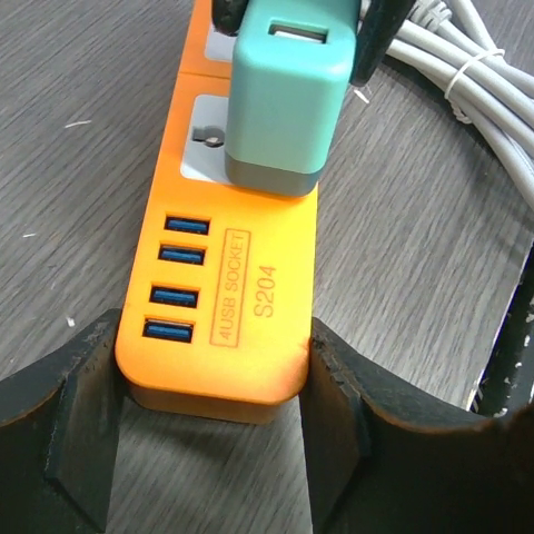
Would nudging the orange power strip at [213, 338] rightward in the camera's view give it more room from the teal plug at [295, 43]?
no
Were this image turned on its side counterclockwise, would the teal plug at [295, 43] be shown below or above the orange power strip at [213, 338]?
above
